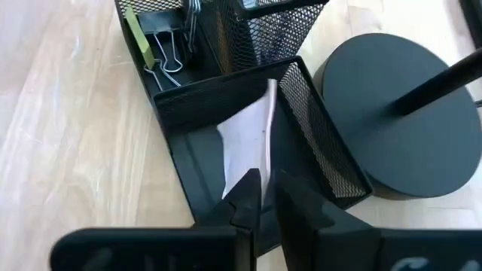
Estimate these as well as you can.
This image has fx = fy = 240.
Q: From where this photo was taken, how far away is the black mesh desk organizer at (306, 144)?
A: Around 19.8 cm.
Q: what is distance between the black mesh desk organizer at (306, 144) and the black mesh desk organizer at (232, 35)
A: Around 10.3 cm.
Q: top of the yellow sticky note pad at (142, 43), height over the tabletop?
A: Around 3.0 cm.
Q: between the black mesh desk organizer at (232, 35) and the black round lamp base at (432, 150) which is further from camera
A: The black round lamp base.
